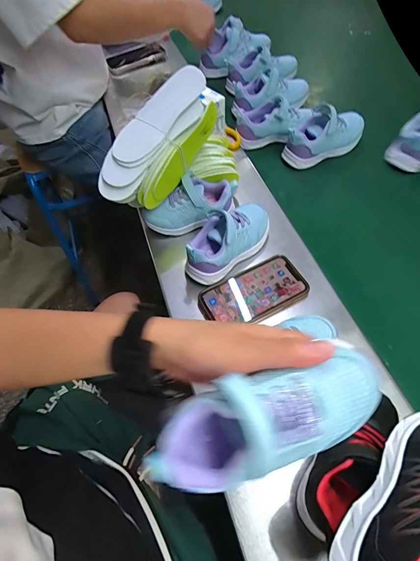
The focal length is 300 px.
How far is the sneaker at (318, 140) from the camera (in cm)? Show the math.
Opposite edges: (291, 167), (354, 111)
Actual size across the view ≈ 17.1 cm
Apparent size = √((354 − 291)² + (167 − 111)²) = 84 px
Distance from the camera = focal length × actual size / apparent size = 300 × 17.1 / 84 = 61.1 cm
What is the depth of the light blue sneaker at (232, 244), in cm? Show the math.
Opposite edges: (185, 271), (265, 210)
Actual size across the view ≈ 15.2 cm
Apparent size = √((265 − 185)² + (271 − 210)²) = 101 px
Distance from the camera = focal length × actual size / apparent size = 300 × 15.2 / 101 = 45.1 cm
